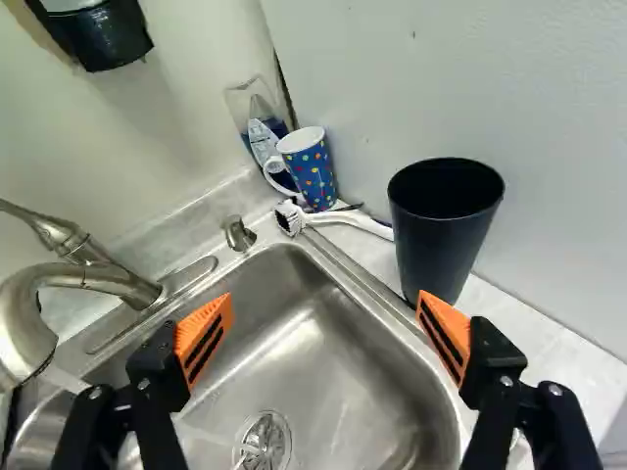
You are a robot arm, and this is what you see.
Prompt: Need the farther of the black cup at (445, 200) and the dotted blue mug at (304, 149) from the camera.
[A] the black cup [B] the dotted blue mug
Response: B

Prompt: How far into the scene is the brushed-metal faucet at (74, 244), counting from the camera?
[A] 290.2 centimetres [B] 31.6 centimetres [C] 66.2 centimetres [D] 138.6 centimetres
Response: B

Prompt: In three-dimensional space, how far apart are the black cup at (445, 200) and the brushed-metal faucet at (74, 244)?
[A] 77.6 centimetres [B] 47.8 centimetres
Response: B

